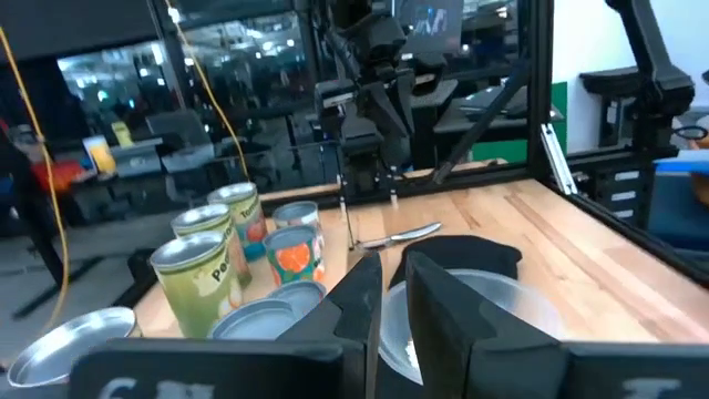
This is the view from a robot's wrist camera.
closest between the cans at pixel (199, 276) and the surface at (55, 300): The cans at pixel (199, 276).
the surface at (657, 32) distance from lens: 72 cm.
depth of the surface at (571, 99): 334 cm.
